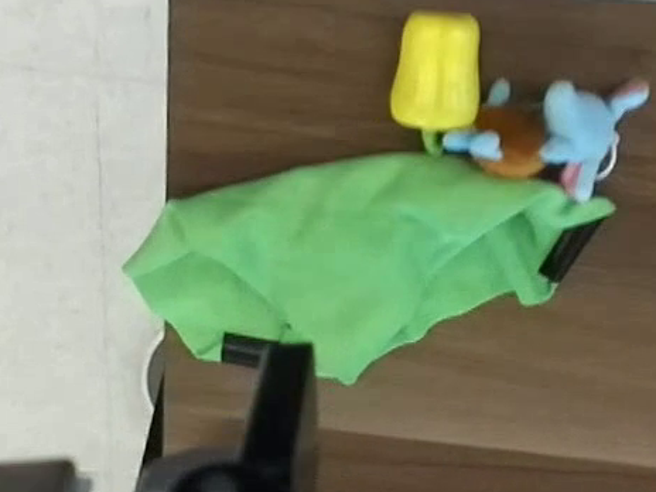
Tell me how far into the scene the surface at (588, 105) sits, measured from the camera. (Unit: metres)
I'd say 0.500 metres.
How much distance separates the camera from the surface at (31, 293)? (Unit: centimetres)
Maybe 146.4 centimetres.
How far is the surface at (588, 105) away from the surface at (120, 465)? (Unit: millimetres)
My estimate is 1220 millimetres.
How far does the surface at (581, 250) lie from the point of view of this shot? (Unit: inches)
21.6 inches.
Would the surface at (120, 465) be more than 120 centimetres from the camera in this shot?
yes
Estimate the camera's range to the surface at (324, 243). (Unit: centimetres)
Maybe 56.0 centimetres.
